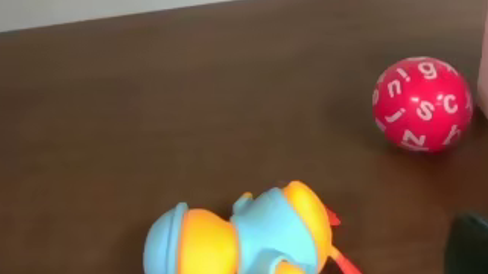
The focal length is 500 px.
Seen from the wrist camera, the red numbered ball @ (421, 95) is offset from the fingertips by 13 cm right.
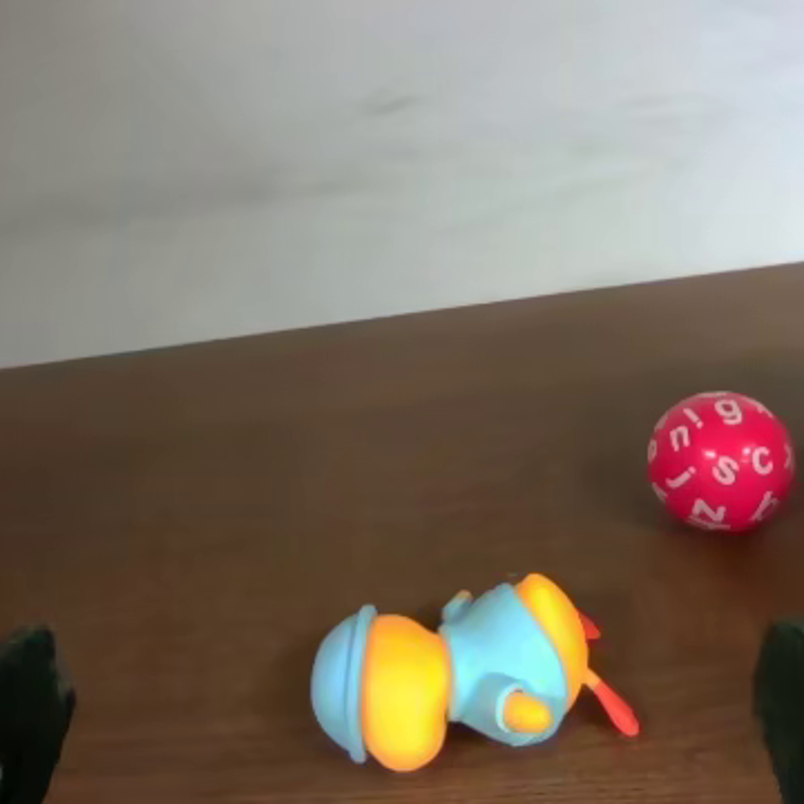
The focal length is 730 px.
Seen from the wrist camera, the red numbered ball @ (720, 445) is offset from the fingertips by 13 cm right.
